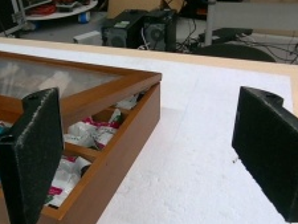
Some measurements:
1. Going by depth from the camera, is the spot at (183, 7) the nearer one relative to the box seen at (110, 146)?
no
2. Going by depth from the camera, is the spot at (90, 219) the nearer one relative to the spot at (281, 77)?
yes
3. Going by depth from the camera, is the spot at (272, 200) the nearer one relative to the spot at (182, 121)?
yes
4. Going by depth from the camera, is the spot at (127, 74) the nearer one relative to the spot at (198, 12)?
yes
